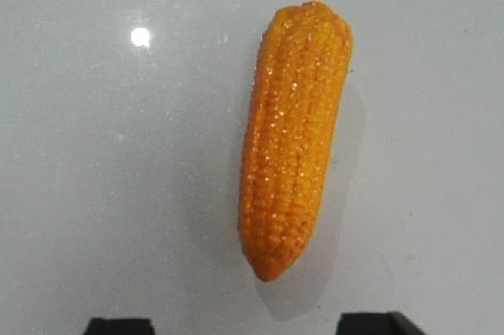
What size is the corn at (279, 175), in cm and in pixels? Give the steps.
Physical span ≈ 13.6 cm
Edge pixels: (258, 277), (315, 2)
Span in the image = √((315 − 258)² + (277 − 2)²) = 281 px
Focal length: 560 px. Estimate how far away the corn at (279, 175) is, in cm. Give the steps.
Depth = focal length × physical span / span in the image = 560 × 13.6 / 281 = 27.1 cm
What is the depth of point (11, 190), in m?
0.30
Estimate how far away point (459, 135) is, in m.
0.29
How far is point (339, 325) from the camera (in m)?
0.11
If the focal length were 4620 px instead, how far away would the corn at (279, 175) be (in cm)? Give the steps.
Depth = focal length × physical span / span in the image = 4620 × 13.6 / 281 = 223.6 cm
